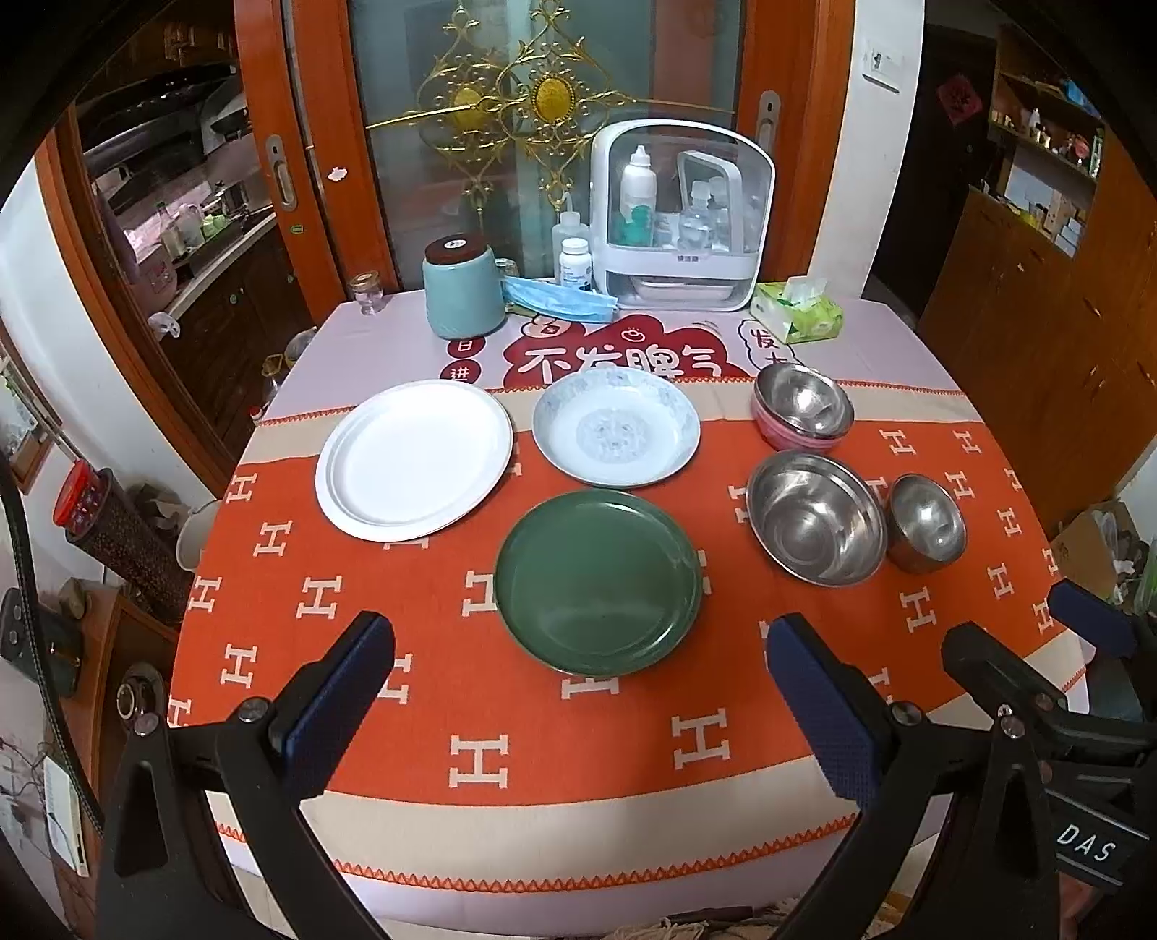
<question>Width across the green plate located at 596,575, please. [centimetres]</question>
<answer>17.8 centimetres</answer>
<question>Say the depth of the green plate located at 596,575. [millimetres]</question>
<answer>386 millimetres</answer>
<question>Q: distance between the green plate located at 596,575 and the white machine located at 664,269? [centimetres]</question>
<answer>45.1 centimetres</answer>
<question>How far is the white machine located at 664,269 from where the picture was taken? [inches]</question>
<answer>22.7 inches</answer>
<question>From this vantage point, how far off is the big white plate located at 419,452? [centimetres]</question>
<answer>47.8 centimetres</answer>
